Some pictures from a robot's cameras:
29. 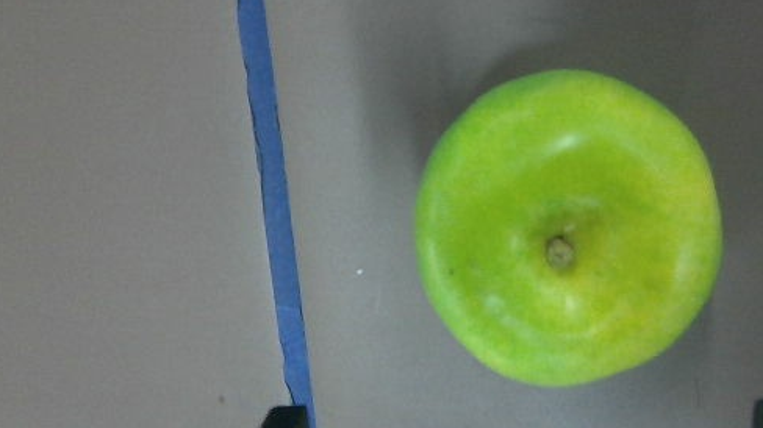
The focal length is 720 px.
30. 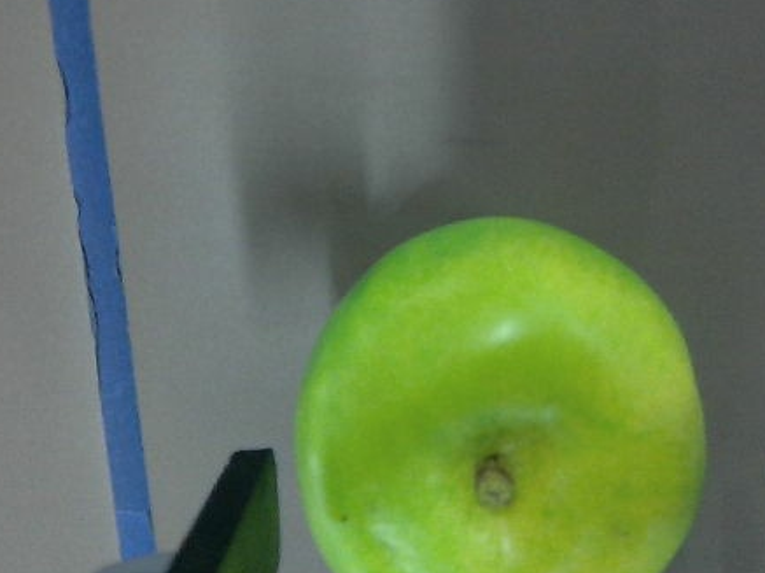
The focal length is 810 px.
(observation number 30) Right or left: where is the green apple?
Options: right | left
right

